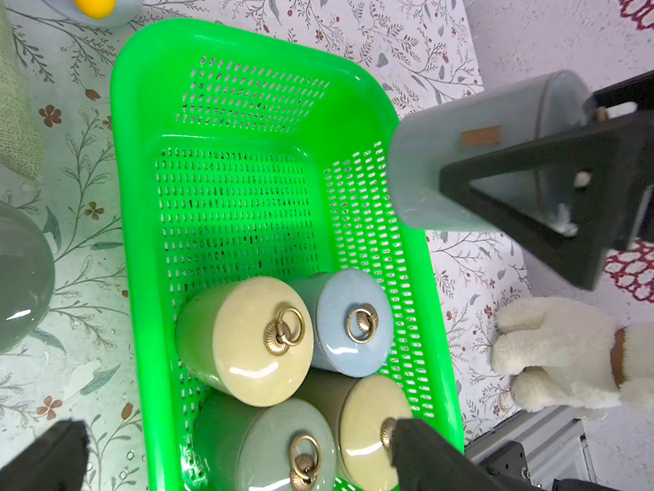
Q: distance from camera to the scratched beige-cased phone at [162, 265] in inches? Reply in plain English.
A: The camera can't see the scratched beige-cased phone from here.
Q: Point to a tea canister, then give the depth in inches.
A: [470, 153], 8.0 inches
